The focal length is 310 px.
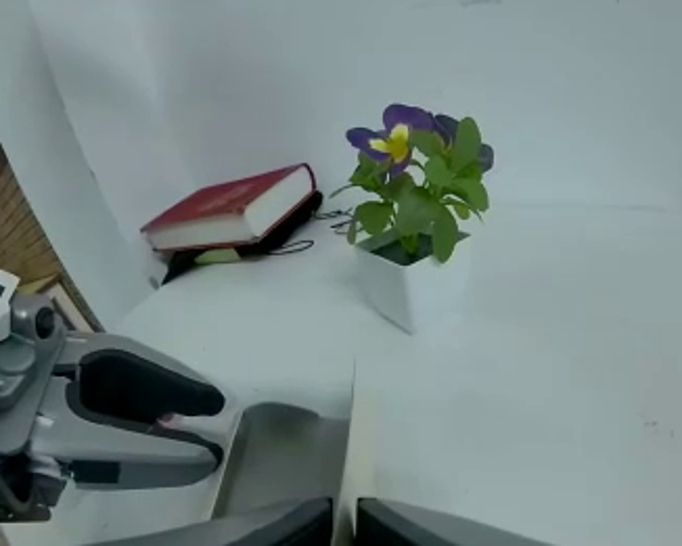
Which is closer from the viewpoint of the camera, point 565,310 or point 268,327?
point 565,310

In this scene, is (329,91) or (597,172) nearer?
(597,172)

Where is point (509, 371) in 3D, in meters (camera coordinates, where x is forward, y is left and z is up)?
(0.183, -0.111, -0.061)

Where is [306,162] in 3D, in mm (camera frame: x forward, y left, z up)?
(533, 57, 187)

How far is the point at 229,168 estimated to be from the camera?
0.59 meters

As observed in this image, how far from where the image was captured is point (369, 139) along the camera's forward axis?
189 millimetres

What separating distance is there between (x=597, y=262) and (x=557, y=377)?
0.17 m

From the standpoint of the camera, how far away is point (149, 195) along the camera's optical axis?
553 millimetres

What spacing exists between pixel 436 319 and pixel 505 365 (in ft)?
0.21

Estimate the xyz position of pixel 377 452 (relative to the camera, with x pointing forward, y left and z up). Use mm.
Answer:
(158, -21, -101)

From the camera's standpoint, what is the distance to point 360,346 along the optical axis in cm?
24.6

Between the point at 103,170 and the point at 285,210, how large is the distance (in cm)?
33.4

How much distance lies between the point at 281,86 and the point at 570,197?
455 millimetres

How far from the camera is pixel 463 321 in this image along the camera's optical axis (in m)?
0.24

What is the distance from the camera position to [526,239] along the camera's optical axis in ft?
1.10

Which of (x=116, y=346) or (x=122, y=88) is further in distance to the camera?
(x=122, y=88)

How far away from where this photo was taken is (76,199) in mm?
515

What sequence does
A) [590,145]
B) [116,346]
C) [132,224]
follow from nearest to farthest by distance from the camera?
[116,346], [590,145], [132,224]

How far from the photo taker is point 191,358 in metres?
0.29

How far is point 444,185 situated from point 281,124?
1.358 ft

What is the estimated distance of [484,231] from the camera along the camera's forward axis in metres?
0.38

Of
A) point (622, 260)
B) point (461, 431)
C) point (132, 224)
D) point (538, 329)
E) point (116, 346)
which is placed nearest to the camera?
point (461, 431)

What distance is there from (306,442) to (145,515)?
0.396 feet
